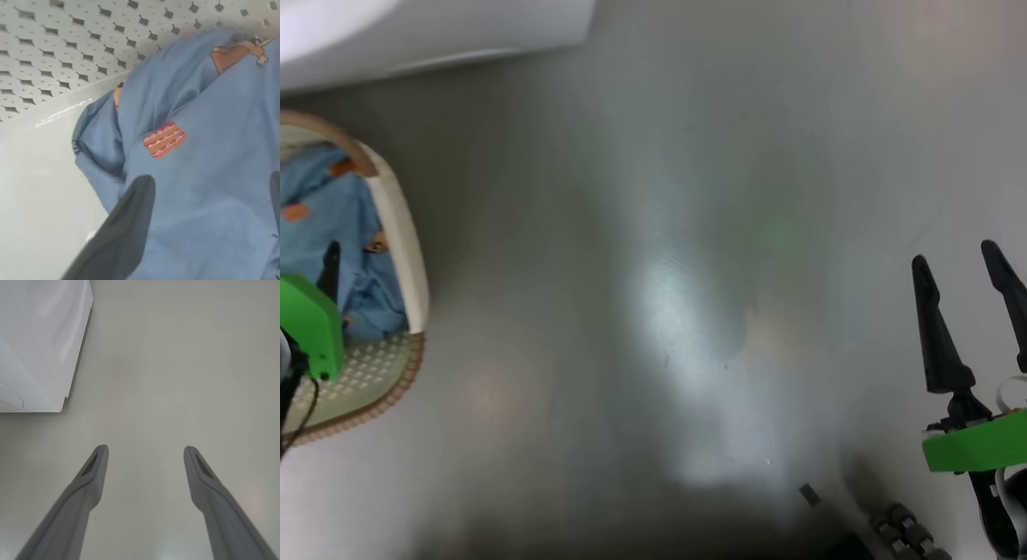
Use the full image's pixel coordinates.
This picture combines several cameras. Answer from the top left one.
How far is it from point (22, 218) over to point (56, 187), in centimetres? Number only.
3.3
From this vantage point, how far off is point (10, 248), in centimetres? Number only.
22.0
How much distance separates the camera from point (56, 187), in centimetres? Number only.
20.3
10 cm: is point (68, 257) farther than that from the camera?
Yes
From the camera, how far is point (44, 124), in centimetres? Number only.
19.5
